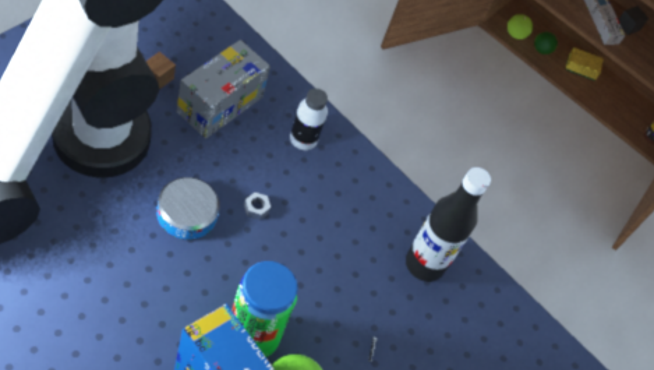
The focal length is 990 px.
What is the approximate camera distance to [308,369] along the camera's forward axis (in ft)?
4.022

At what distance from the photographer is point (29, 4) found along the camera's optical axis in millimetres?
2665

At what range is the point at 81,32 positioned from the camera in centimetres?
112.3

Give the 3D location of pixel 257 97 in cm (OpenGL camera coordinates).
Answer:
(-10.6, 13.3, -150.1)

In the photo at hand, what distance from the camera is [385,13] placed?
2.914 m

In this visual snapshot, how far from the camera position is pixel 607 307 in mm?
2533

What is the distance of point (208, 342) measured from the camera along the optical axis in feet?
3.625

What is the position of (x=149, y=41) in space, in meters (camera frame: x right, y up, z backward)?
(-0.276, 0.224, -1.534)

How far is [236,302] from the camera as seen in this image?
1.212 meters

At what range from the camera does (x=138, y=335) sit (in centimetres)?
127.8

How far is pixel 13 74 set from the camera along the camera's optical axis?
3.792 ft

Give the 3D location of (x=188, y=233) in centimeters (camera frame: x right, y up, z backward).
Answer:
(-18.9, -6.7, -134.7)
